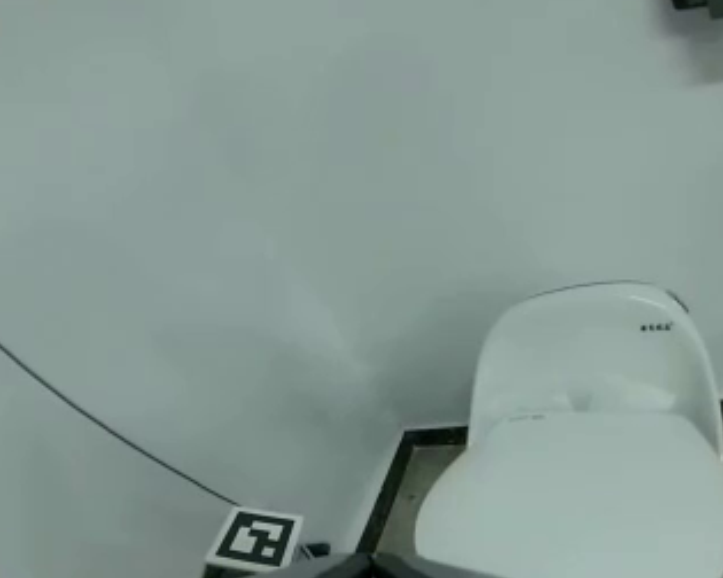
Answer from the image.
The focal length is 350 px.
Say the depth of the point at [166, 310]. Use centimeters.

approx. 64.6 centimeters

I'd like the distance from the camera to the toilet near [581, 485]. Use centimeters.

approx. 37.4 centimeters

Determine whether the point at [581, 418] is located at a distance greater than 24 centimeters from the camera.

yep

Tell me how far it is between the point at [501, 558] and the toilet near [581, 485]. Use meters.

approx. 0.154 meters

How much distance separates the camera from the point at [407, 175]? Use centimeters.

approx. 78.6 centimeters

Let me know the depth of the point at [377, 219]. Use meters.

approx. 0.862 meters

